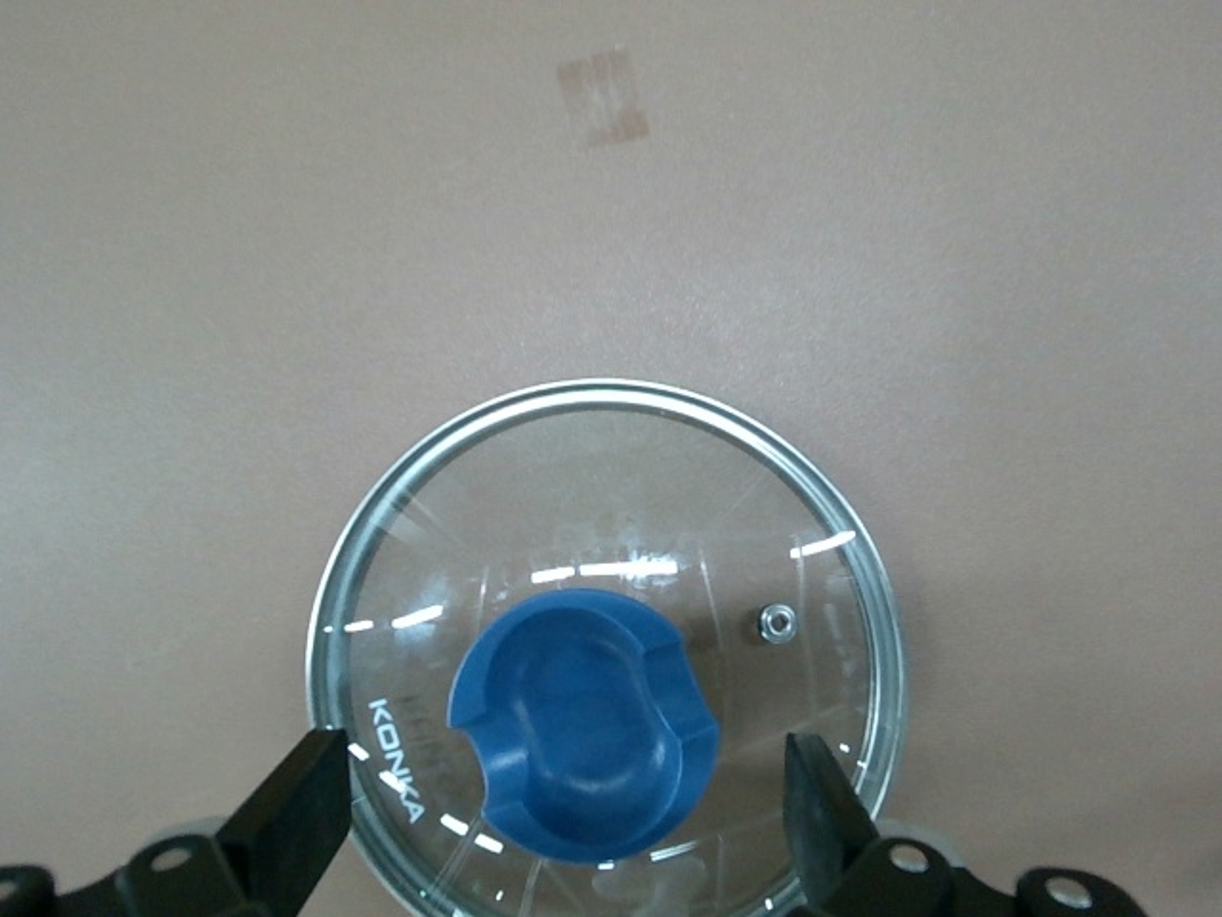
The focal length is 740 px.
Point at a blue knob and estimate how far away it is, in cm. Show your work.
Position in the image: (579, 705)
Edge pixels: (534, 596), (632, 853)
Size in the image = √((632 - 534)² + (853 - 596)²) = 275 px
True size ≈ 5.9 cm
Distance = focal length × true size / size in the image = 740 × 5.9 / 275 = 15.9 cm
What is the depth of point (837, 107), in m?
0.220
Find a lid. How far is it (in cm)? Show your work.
Position in the image: (583, 526)
Edge pixels: (308, 649), (900, 646)
Size in the image = √((900 - 308)² + (649 - 646)²) = 592 px
True size ≈ 17.2 cm
Distance = focal length × true size / size in the image = 740 × 17.2 / 592 = 21.5 cm
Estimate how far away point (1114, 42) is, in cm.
21.5
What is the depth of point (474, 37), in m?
0.227
